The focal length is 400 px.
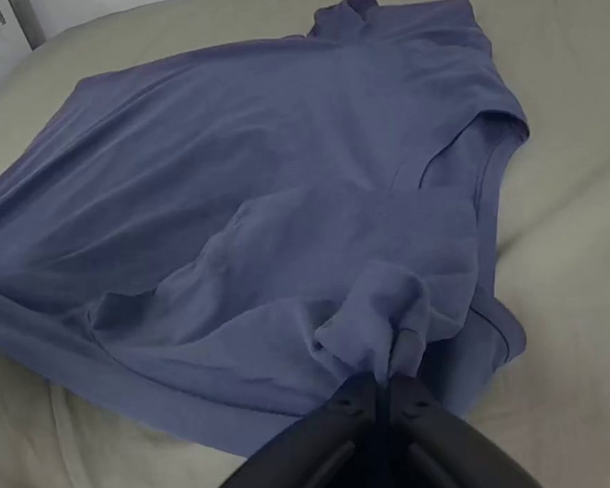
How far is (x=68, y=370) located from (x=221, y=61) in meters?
0.380

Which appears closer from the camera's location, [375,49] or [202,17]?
[375,49]

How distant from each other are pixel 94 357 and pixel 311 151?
210mm

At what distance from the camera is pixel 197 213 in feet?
0.966

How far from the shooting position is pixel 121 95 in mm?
475

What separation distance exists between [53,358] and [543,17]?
0.595 meters

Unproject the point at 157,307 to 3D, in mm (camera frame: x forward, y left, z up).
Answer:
(236, 91, -39)

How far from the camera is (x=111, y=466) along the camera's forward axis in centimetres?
21.3

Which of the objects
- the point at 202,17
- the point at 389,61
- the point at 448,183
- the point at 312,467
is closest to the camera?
the point at 312,467

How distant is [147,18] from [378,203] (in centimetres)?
93.7

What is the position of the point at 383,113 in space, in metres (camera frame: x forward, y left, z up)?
(0.310, -0.063, 0.108)

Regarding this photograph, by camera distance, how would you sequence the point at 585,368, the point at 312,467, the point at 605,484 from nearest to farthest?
1. the point at 312,467
2. the point at 605,484
3. the point at 585,368

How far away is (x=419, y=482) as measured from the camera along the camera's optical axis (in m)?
0.072

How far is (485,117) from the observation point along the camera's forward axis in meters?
0.273

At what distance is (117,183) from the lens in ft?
1.113

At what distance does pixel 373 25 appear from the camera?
1.375ft

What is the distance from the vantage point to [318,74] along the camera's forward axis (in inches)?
14.67

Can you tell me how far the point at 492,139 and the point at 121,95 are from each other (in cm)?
45.8

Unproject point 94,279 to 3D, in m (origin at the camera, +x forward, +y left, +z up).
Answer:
(0.269, 0.154, -0.028)

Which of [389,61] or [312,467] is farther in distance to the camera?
[389,61]

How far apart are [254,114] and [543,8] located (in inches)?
15.90

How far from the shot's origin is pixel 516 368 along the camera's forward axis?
0.171 m
